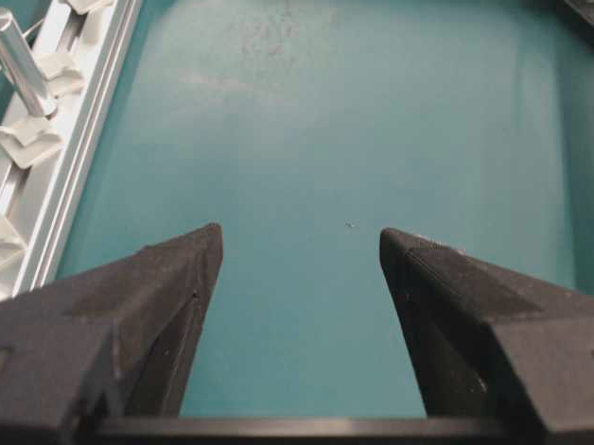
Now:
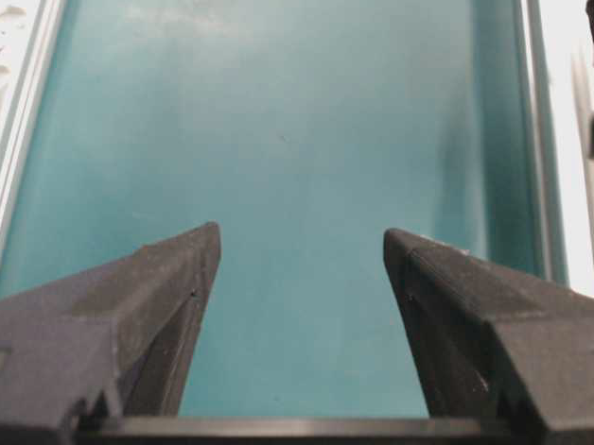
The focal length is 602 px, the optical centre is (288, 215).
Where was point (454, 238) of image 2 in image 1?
hidden
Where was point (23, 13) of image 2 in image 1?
[79, 78]
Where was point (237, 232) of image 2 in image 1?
[296, 327]
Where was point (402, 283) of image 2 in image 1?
on the gripper
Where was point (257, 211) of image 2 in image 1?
[319, 303]
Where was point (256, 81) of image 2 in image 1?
[321, 158]
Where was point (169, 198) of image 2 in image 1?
[222, 284]
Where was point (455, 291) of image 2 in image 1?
on the gripper
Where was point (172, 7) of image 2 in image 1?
[234, 75]
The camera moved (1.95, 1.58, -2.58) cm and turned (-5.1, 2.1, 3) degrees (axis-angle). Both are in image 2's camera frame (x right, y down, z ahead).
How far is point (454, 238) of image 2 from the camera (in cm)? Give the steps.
Match in image 1: hidden, so can't triangulate
Estimated depth ~ 28.0 cm
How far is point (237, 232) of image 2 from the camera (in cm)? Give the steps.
Match in image 1: (296, 327)
Lens distortion: small
With the camera's turn undone = (296, 327) rotated by (5.1, -2.1, -3) degrees = (278, 272)
Shift in x = 278 - 237 = 41 px
Pixels from centre = 278 - 288 = -10 px
Depth = (focal length * move right - pixels from centre * move ahead) / shift = (602 * 1.95 - (-10) * (-2.58)) / 41 = (1173.9 - 25.8) / 41 = 1148.1 / 41 = 28.0 cm
